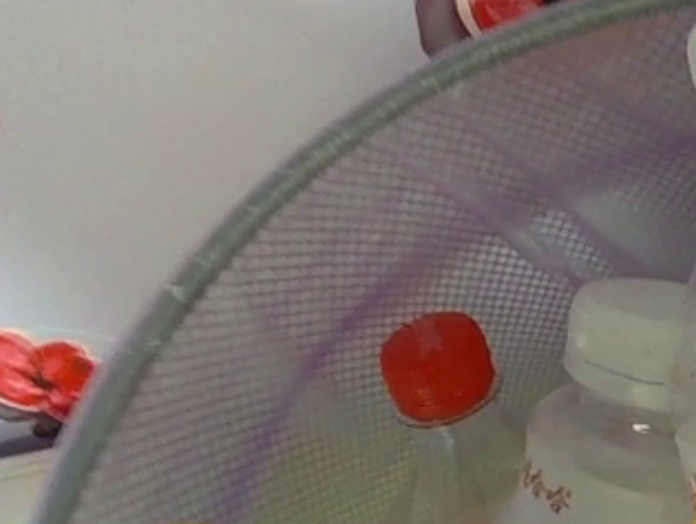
depth of the spot at (109, 401):
0.199 m
point-to-point distance the spot at (288, 58)–the spot at (109, 401):
0.152 m
nearer item, the spot at (78, 138) vs the spot at (460, 1):
The spot at (460, 1)
more distant of the spot at (288, 58) / the spot at (405, 458):
The spot at (288, 58)
distance from camera to the spot at (272, 520):
0.234 m
the spot at (169, 434) depth from viewpoint:
0.207 m
